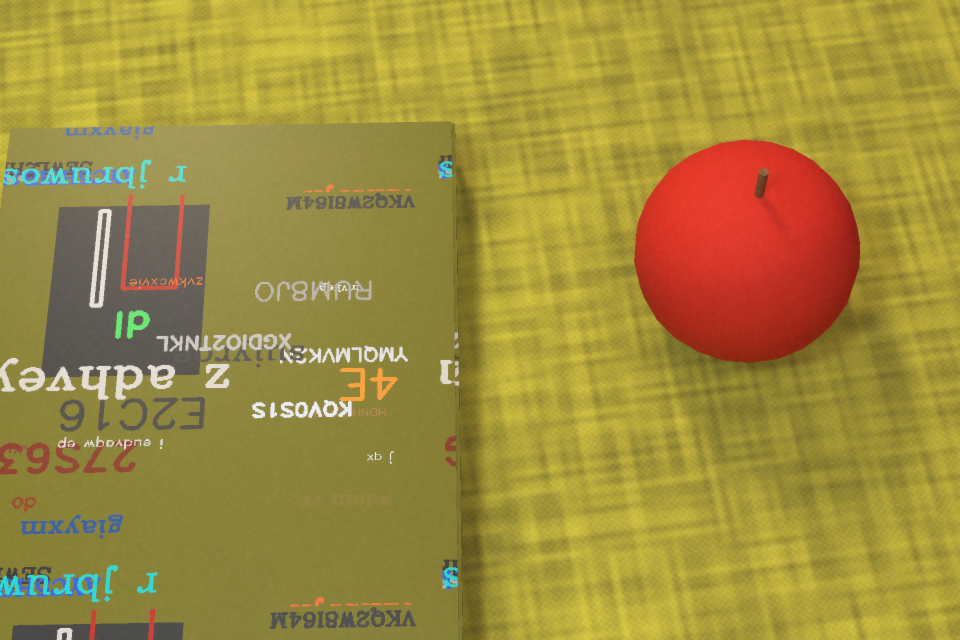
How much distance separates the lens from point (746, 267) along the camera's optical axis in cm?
49.1

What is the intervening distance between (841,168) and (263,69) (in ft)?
0.58

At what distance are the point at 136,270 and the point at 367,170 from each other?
0.233 ft

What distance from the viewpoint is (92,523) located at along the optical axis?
48.9 cm

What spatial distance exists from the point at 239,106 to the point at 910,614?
247 mm

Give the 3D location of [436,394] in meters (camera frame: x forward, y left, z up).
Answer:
(0.507, 0.012, -0.020)

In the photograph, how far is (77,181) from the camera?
21.33 inches

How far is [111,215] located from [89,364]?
4.8cm

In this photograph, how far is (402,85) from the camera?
1.915ft

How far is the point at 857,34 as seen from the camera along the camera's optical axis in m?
0.59

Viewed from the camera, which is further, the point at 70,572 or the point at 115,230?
the point at 115,230

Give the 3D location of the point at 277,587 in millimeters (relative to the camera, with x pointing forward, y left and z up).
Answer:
(480, 51, -67)

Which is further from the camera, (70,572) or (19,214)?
(19,214)

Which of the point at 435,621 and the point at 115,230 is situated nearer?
the point at 435,621

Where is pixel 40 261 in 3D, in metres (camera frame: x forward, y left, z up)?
(0.528, 0.122, 0.016)

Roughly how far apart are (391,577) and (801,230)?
0.452 feet

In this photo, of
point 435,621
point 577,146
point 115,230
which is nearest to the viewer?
point 435,621

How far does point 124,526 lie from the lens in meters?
0.49

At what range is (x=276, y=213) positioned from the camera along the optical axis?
21.11 inches

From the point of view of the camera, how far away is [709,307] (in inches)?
19.58

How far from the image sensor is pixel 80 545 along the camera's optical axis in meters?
0.49

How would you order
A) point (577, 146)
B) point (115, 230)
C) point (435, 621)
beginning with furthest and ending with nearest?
point (577, 146) > point (115, 230) > point (435, 621)

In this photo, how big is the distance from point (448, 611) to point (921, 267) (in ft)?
0.58
